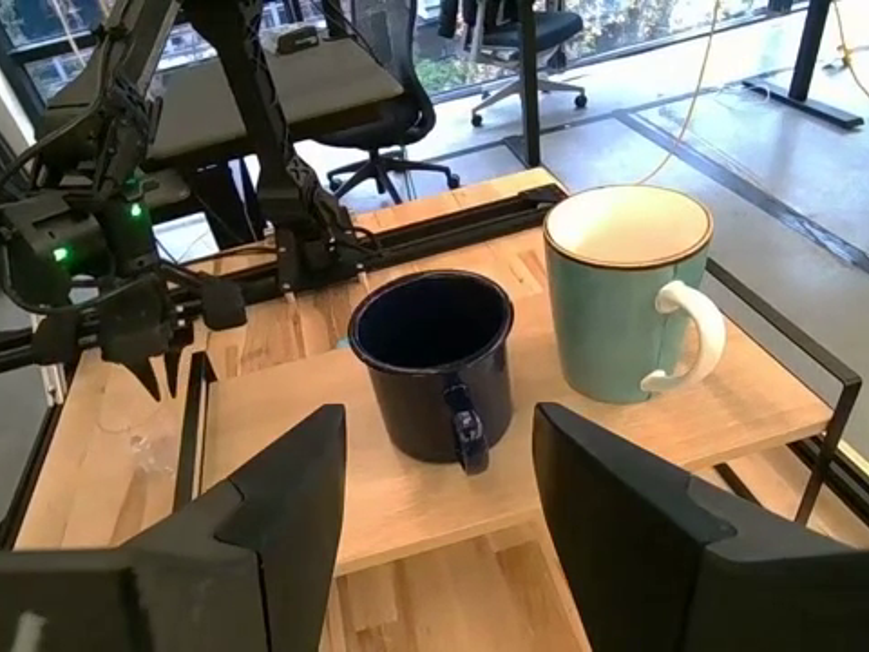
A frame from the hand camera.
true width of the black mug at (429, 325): 8 cm
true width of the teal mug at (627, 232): 8 cm
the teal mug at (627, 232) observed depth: 34 cm
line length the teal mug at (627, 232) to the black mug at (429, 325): 14 cm
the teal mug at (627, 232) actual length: 14 cm
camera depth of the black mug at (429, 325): 41 cm
